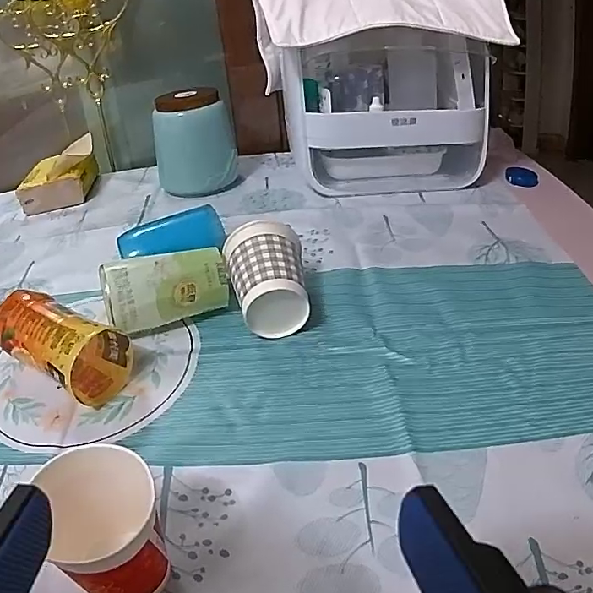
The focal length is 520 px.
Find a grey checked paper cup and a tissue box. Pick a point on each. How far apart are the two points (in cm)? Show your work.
Grey checked paper cup: pixel (263, 254), depth ≈ 42.2 cm
Tissue box: pixel (61, 182), depth ≈ 71.2 cm
Offset in the image plane ≈ 32.2 cm
Depth offset = 71.2 - 42.2 = 29.0 cm
Total distance = √(offset in the image plane² + depth offset²) = √(32.2² + 29.0²) = 43.3 cm
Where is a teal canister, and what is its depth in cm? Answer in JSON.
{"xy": [192, 125], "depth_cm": 62.7}
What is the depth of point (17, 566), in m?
0.097
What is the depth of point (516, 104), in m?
2.512
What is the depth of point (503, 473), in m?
0.297
